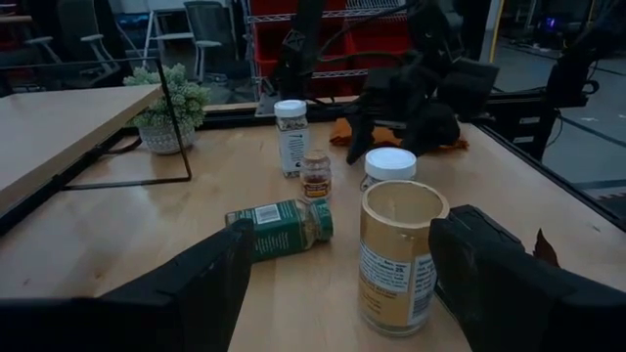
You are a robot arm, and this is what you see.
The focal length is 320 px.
From the end effector fingertips to the tan-lidded jar at [401, 203] it is 13.7 centimetres.
